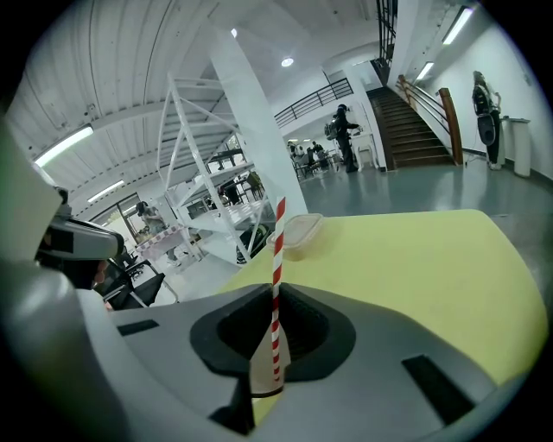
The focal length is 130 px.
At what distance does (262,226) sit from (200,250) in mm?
1914

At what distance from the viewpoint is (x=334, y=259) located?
267 millimetres

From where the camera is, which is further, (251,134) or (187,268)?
(187,268)

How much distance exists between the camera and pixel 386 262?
0.200 meters

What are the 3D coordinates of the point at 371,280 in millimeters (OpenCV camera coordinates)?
(164, 108, 185)

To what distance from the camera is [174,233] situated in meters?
1.810

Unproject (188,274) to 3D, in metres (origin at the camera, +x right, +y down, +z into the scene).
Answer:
(-1.473, 0.949, 1.864)

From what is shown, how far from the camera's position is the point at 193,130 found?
0.830m

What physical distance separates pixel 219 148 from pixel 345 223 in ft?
5.929

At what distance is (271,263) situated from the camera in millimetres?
332

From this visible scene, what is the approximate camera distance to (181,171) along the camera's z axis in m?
1.576

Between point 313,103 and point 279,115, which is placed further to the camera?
point 279,115

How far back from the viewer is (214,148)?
1.468m

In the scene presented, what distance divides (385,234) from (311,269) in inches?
7.88

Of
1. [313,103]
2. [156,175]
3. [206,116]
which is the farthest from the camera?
[313,103]

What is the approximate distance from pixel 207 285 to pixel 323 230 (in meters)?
1.745

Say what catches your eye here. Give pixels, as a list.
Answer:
- red-and-white straw (276, 284)

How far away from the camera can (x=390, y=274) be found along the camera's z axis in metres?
0.175
